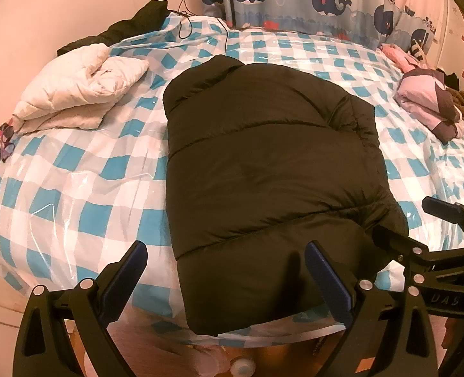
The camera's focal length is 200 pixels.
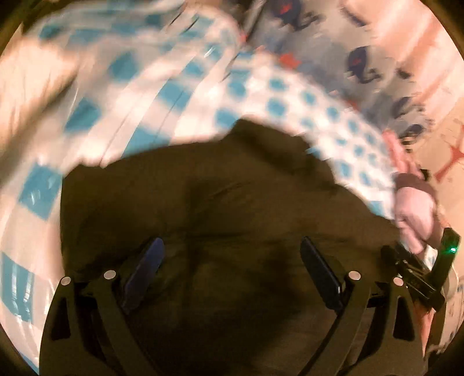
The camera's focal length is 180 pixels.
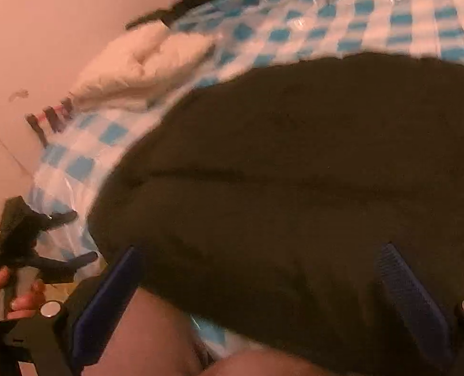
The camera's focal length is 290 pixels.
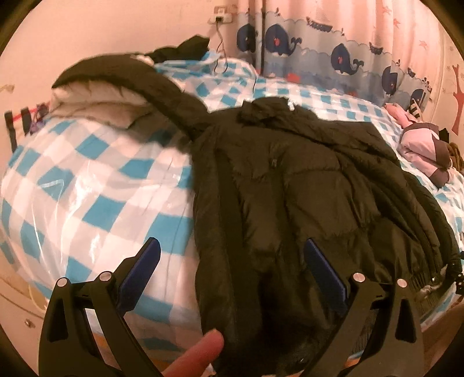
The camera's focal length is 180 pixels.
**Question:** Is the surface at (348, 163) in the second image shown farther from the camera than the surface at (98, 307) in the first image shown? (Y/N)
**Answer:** Y.

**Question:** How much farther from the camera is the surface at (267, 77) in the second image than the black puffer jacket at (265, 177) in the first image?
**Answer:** 0.290 metres.

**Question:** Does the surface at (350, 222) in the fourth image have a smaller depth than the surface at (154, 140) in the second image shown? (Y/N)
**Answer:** Y.

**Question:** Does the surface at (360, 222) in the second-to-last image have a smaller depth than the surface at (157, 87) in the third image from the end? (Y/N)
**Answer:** Y.

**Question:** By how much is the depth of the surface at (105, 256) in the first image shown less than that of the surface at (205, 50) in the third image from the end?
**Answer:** 0.089 metres.

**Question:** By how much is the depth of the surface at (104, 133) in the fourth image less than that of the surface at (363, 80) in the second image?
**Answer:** 0.347 metres.

